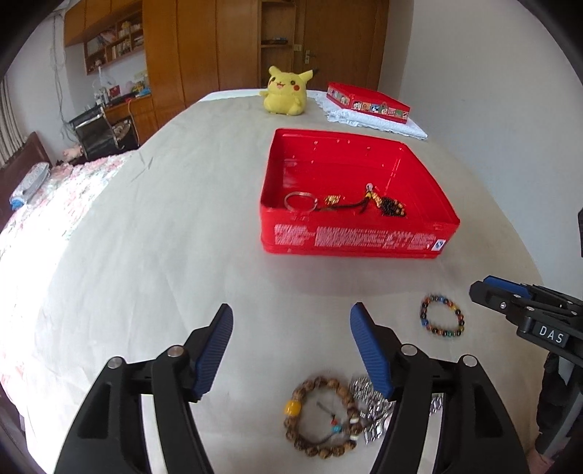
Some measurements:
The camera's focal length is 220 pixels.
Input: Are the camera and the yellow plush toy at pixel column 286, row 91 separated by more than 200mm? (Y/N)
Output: Y.
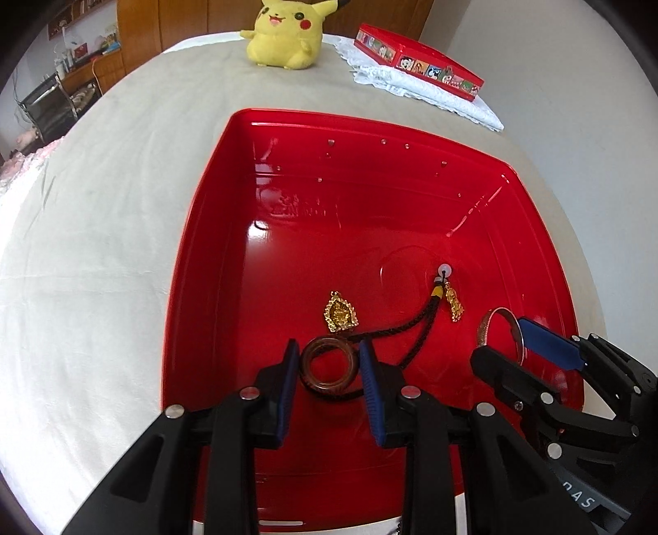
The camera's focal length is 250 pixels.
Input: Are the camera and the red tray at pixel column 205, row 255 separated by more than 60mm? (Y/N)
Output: Y.
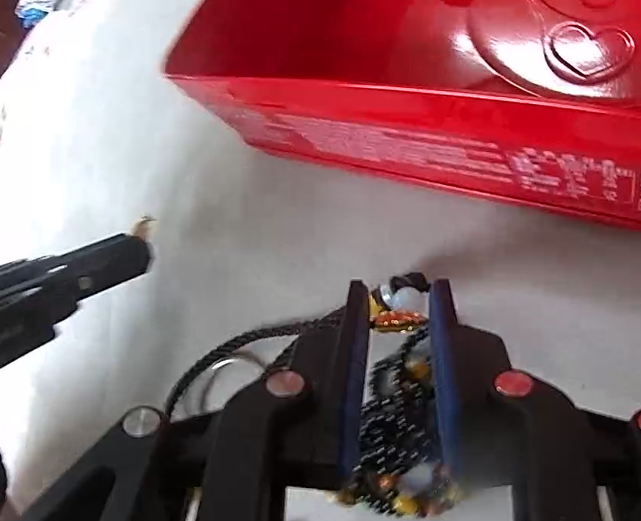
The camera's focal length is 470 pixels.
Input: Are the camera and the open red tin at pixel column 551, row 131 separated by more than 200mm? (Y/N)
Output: N.
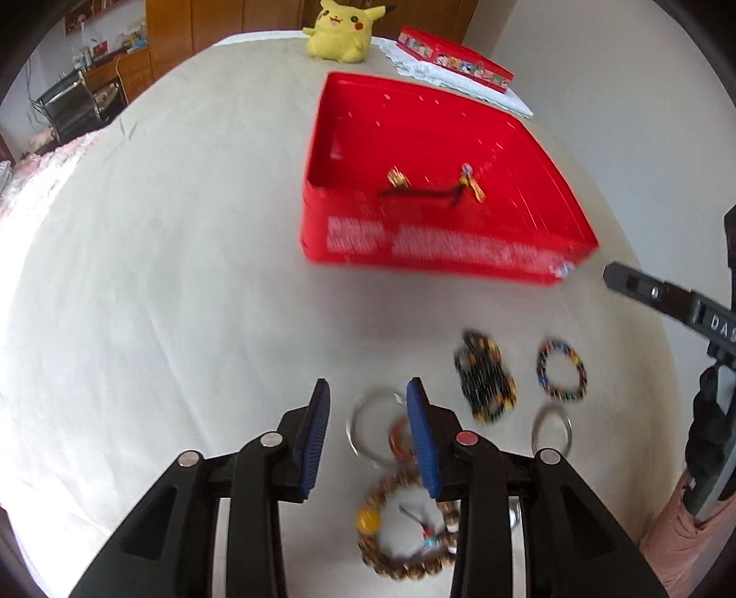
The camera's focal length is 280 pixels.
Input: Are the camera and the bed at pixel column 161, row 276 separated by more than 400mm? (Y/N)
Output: N.
